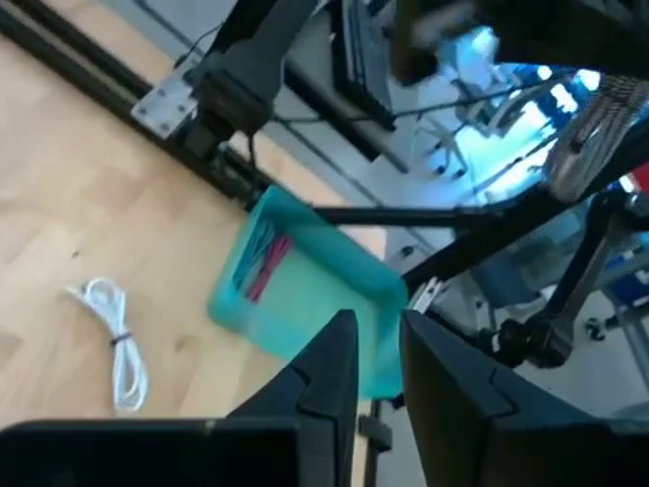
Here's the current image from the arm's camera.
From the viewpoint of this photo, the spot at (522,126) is 3482 mm away.
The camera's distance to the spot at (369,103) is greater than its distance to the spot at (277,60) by 358 mm.
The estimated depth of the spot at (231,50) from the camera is 492 mm.
